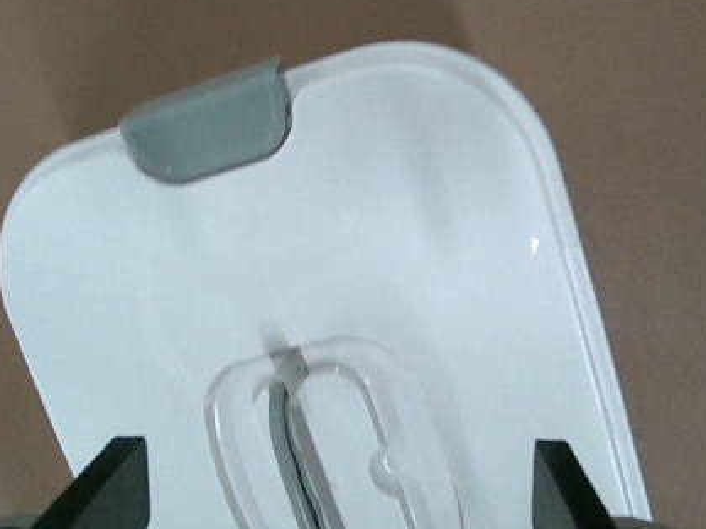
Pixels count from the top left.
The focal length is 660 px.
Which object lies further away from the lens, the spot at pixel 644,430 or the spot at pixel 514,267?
The spot at pixel 644,430
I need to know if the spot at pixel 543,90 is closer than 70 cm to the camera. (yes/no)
Yes
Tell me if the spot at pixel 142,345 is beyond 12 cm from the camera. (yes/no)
Yes
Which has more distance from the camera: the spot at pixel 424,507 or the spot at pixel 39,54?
The spot at pixel 39,54
